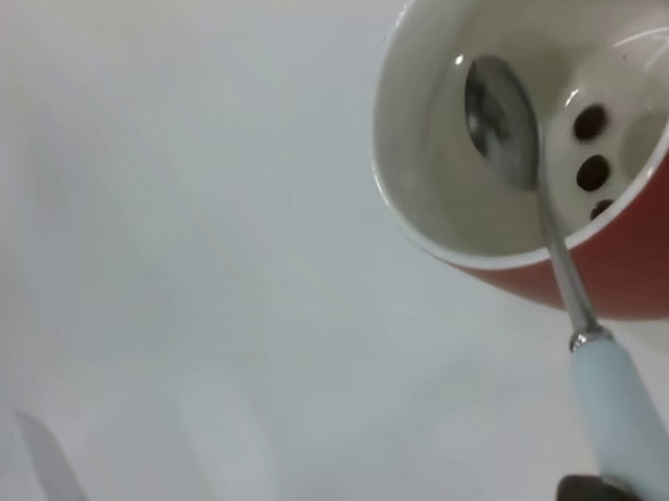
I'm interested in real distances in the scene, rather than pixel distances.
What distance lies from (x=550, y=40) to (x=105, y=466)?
11.48 inches

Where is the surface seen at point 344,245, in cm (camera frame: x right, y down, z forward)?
(0.4, -0.2, 35.0)

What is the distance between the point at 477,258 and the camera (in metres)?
0.21

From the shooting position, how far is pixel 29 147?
0.51m

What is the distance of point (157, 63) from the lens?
0.44 metres

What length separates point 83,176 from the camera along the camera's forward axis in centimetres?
47.4

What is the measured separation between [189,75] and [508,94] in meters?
0.25

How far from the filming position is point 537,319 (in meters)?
0.29

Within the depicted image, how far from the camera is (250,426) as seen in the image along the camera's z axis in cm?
37.3

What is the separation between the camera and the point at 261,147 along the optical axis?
1.269ft

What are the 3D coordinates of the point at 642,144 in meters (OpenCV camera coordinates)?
(0.088, -0.030, 0.277)

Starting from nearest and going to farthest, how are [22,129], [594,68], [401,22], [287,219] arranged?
[401,22] → [594,68] → [287,219] → [22,129]

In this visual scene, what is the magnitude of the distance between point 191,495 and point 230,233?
0.373 ft

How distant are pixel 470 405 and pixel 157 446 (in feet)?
0.55

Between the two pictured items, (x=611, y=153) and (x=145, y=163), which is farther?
(x=145, y=163)

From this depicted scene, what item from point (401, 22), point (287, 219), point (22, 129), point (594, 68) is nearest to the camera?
point (401, 22)

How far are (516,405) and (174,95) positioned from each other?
0.22 metres

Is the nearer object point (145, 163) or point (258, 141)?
point (258, 141)

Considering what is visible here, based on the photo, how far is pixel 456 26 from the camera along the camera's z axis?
0.23 meters

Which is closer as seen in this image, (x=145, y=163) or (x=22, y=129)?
(x=145, y=163)

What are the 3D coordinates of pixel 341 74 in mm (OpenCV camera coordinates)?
(3, -68, 362)

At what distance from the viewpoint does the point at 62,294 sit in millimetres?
477

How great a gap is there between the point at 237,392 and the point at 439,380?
10.1 centimetres
